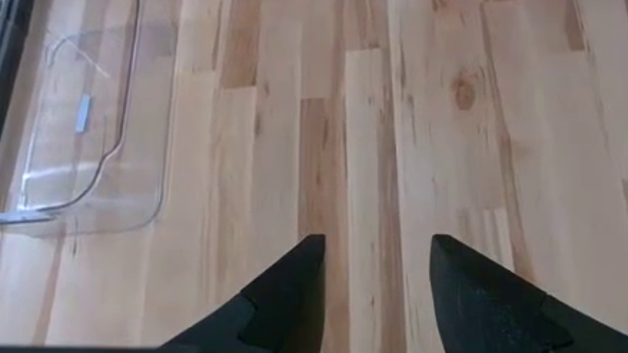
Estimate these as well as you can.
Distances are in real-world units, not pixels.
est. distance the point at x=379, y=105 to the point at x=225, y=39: 18 cm
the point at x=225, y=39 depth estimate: 49 cm
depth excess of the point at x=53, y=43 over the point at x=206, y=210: 10 cm
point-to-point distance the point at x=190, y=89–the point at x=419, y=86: 23 cm
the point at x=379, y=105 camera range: 43 cm
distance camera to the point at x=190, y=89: 48 cm
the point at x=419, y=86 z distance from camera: 43 cm
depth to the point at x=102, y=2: 54 cm
